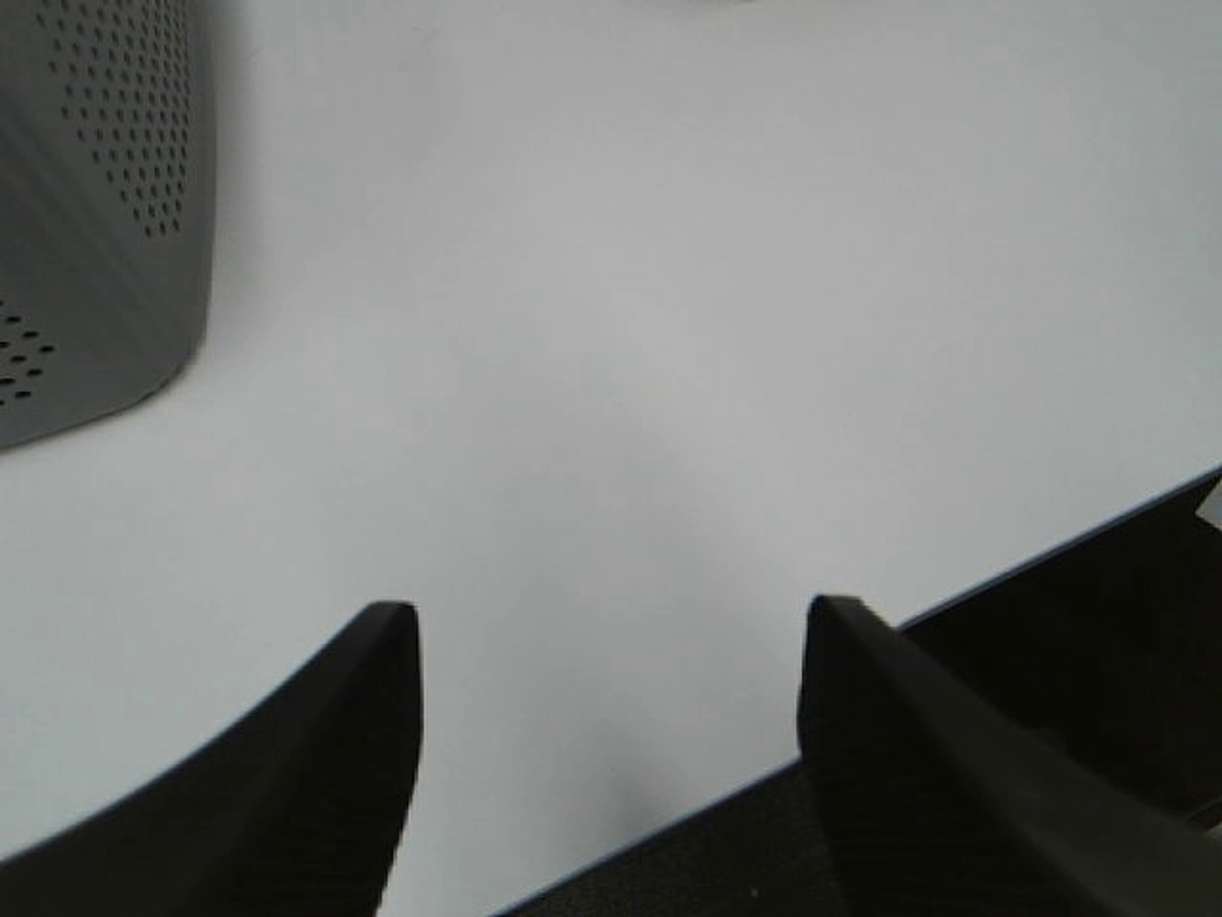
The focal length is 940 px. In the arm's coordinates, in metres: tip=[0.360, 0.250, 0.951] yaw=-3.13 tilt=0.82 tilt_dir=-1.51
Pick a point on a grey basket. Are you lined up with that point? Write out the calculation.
Grey basket: pixel (86, 213)
Spot straight below the gripper: (624, 802)
Gap right in the picture ~ -0.183 m
Gap up in the picture ~ 0.181 m
Picture right, in the arm's axes = (cos(yaw), sin(yaw)) = (cos(-3.13), sin(-3.13)) = (-1.000, -0.012)
Picture up, in the arm's axes = (-sin(yaw), cos(yaw)) = (0.012, -1.000)
Move = gap right * picture right + gap up * picture up = -0.183 * (-1.000, -0.012) + 0.181 * (0.012, -1.000) = (0.185, -0.179) m
Target = tip + move = (0.360, 0.250) + (0.185, -0.179) = (0.545, 0.071) m
Distance to move = sqrt(0.185**2 + (-0.179)**2) = 0.257 m
Lined up (within 0.02 m)? 0.257 >= 0.02, so no
